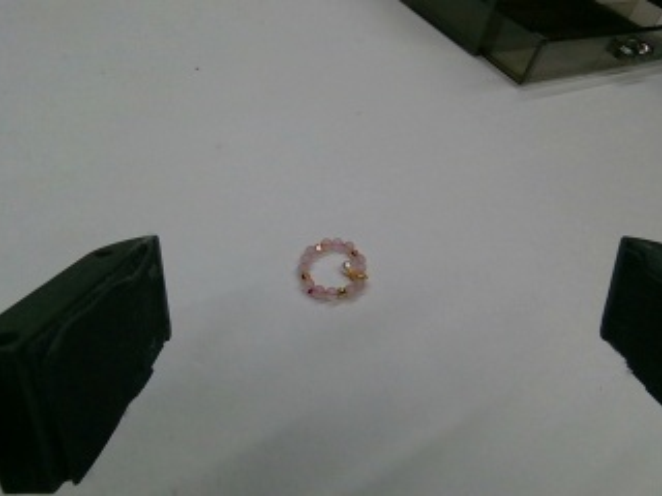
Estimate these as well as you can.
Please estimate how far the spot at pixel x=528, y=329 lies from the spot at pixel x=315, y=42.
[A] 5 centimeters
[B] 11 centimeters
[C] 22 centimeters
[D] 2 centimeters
C
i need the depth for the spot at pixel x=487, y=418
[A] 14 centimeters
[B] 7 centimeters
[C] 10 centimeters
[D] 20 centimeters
A
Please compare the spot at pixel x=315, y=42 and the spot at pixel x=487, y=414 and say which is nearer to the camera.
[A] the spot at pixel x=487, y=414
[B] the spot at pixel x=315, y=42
A
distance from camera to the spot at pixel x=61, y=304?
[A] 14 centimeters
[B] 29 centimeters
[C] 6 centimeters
C
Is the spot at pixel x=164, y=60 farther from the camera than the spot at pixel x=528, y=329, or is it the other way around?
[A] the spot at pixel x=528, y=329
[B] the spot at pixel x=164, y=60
B
